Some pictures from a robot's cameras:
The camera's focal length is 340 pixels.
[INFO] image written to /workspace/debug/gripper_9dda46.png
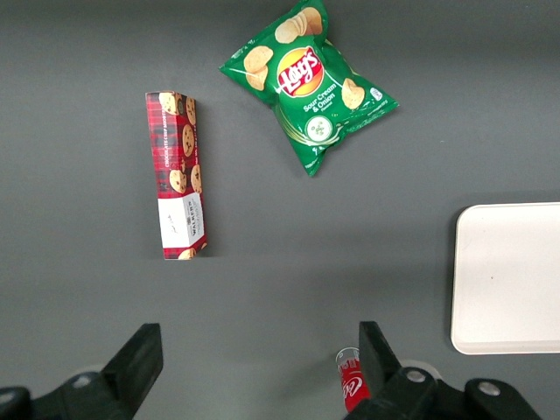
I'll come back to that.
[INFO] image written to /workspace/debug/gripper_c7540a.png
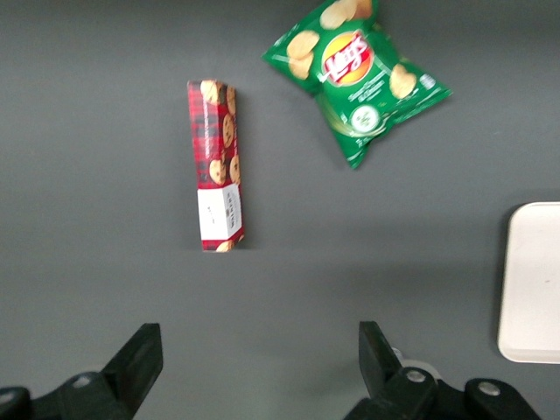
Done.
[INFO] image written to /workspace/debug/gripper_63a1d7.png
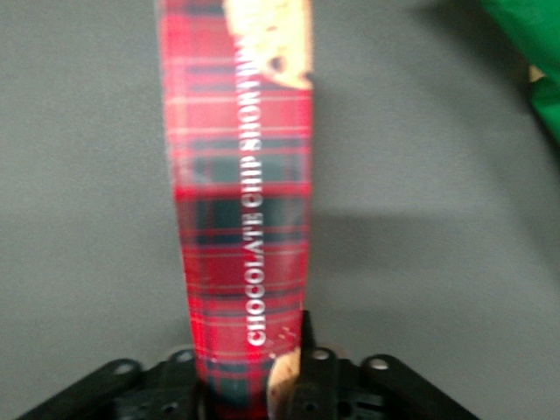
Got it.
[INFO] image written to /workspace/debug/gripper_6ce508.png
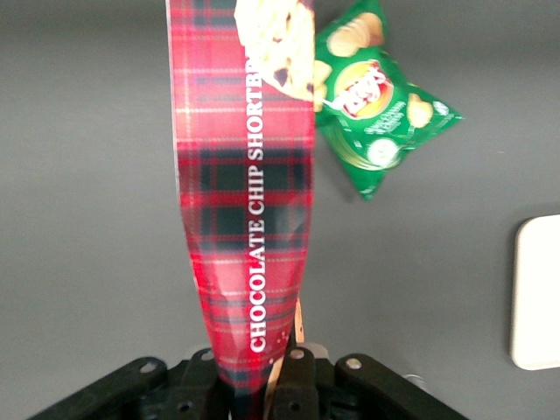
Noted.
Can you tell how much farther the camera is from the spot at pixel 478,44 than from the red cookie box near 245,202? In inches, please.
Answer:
It's 15.0 inches deeper.
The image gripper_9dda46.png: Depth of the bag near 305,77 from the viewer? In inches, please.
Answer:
About 17.6 inches.
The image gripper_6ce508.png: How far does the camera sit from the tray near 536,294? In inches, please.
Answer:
Somewhere near 21.6 inches.
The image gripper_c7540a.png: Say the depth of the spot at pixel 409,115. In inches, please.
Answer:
The camera is 18.7 inches from the spot at pixel 409,115.
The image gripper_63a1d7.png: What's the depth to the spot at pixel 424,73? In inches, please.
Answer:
The spot at pixel 424,73 sits about 6.7 inches away.
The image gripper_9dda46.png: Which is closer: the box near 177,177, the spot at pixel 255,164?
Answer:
It looks like the box near 177,177 is nearer.
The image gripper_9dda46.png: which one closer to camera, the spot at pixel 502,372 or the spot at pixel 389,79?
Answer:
The spot at pixel 389,79, by the look of it.
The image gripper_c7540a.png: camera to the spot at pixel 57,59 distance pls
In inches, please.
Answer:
About 21.3 inches.
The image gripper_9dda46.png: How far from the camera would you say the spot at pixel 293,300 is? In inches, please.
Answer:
Somewhere near 23.2 inches.
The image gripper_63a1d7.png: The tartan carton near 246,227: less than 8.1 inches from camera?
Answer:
yes
